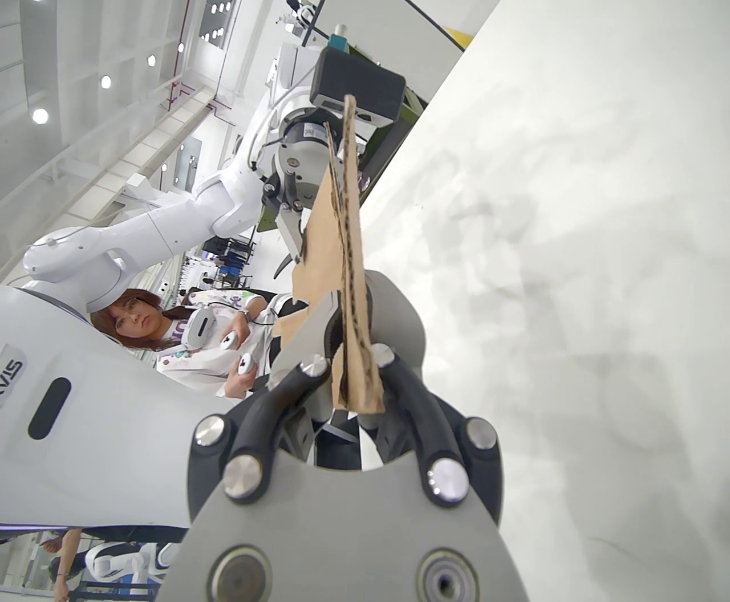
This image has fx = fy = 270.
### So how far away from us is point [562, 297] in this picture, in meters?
0.230 m.

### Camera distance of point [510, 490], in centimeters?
22.0 cm.

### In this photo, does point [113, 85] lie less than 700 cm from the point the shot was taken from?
Yep.

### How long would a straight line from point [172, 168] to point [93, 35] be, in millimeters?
2506 mm.

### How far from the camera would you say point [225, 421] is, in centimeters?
7.1 cm.

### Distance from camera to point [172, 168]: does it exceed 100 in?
Yep.

